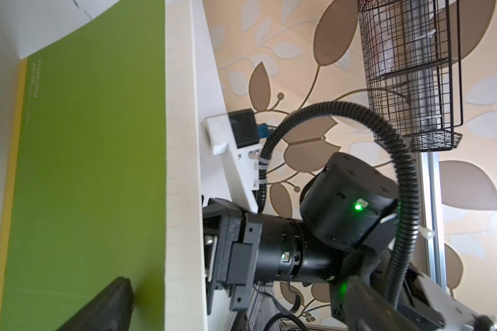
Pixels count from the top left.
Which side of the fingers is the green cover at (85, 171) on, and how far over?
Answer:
left 84 millimeters
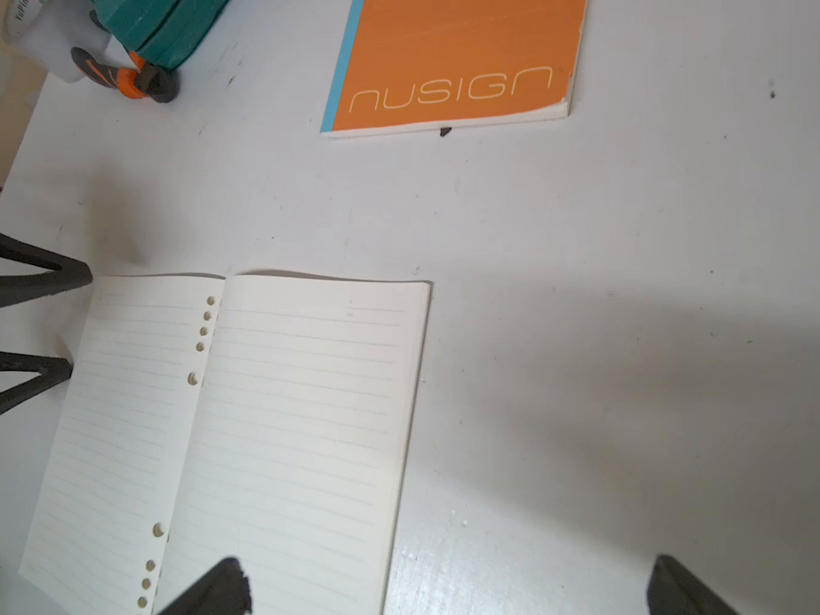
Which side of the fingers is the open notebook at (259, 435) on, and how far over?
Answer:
left 99 millimeters
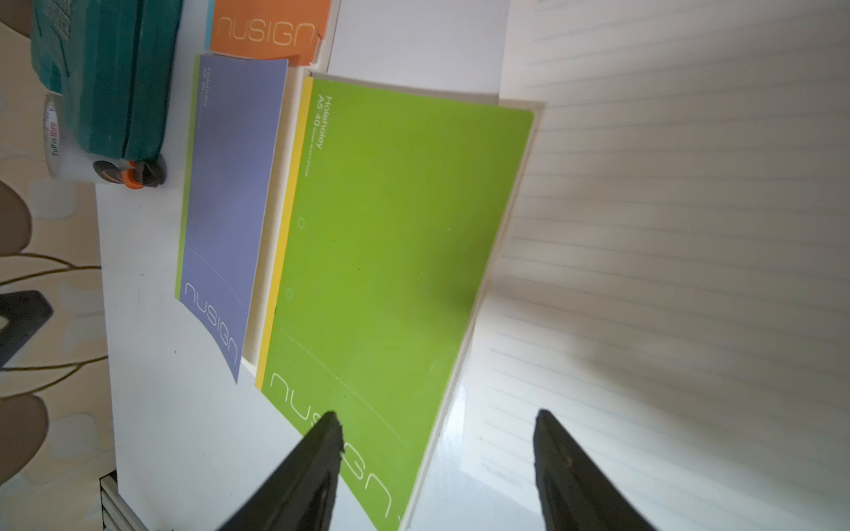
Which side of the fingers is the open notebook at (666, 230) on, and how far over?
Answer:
right 82 millimeters
